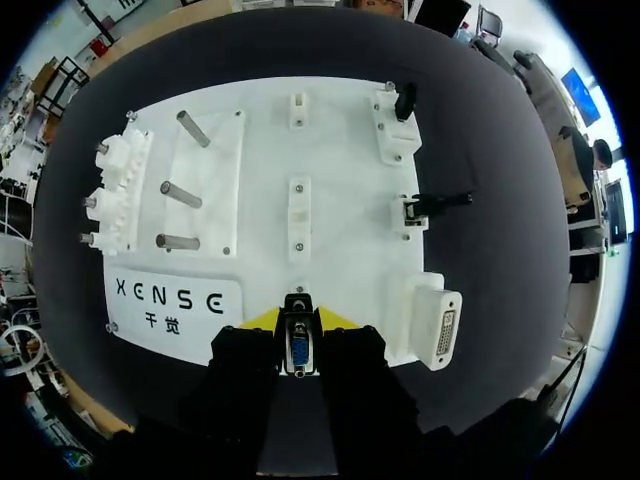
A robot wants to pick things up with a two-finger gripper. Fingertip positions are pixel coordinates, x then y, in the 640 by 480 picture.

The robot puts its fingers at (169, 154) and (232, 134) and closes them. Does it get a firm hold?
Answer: Yes

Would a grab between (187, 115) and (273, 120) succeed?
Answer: No

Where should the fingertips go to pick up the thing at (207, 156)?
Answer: [[144, 206], [244, 219]]

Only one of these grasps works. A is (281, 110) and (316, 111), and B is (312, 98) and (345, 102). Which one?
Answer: A

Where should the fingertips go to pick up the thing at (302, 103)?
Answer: [[277, 110], [321, 112]]

